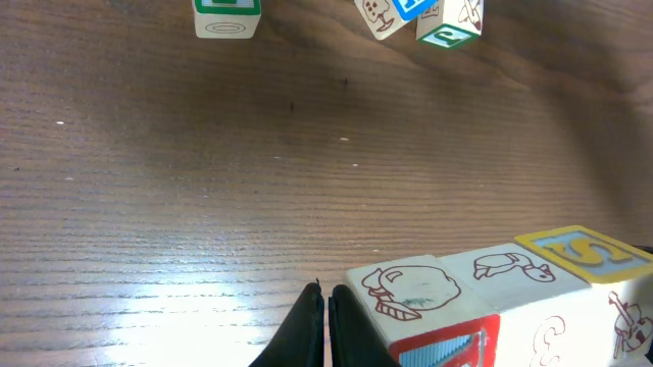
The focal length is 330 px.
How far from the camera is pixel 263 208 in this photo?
191 millimetres

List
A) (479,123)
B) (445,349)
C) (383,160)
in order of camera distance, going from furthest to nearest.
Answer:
(479,123)
(383,160)
(445,349)

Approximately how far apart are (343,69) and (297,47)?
3.1 cm

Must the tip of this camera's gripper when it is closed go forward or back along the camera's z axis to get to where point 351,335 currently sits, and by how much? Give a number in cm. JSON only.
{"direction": "back", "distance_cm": 3.1}

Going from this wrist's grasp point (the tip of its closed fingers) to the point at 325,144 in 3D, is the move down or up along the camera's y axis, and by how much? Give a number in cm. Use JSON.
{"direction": "up", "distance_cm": 5.8}

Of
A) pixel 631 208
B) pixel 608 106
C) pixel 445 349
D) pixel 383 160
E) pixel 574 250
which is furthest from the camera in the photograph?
pixel 631 208

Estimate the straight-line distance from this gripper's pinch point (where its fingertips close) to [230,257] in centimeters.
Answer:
10.6

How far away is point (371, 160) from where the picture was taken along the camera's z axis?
214 mm

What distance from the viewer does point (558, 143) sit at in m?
0.277

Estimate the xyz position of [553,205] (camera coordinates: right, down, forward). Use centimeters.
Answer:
(19.1, 1.8, 27.9)

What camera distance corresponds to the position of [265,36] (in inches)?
7.31

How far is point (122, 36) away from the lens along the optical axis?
0.529ft

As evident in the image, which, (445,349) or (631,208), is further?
(631,208)

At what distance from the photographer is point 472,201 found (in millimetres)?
247

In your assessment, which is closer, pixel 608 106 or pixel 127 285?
pixel 127 285

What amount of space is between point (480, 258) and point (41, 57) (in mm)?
201

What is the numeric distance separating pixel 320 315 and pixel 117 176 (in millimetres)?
140

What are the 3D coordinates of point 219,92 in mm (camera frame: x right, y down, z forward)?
(-59, -50, 179)

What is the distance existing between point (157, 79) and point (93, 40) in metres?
0.032

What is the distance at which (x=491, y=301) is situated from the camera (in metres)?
0.080

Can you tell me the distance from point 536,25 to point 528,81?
0.045 metres

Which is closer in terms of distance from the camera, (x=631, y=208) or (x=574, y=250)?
(x=574, y=250)

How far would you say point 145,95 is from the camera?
0.166 m

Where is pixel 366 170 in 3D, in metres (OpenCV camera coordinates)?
(0.025, -0.009, 0.213)

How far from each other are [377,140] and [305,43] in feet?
0.241

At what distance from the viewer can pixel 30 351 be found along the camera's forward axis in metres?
0.155

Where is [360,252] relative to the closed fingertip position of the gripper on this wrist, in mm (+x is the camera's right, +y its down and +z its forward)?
(22, 10, 120)
